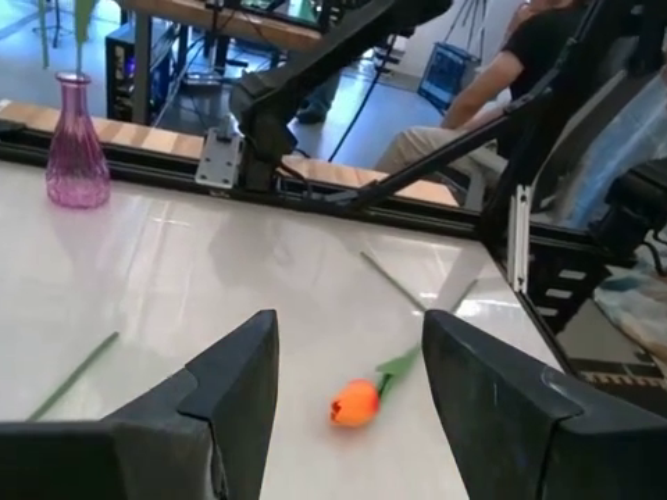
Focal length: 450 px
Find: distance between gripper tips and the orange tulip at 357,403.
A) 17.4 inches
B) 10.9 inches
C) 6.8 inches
B
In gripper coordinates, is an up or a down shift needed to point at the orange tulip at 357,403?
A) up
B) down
B
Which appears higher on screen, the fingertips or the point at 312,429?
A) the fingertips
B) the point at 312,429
A
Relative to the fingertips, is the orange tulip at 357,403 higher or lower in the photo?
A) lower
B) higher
A
